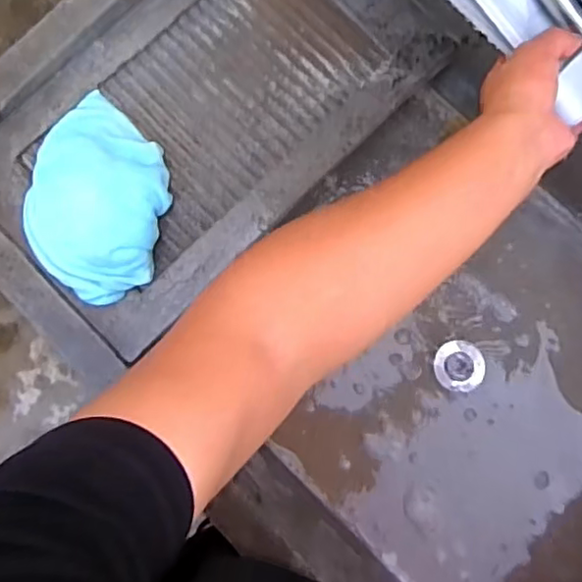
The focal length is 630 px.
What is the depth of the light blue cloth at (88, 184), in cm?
59.8
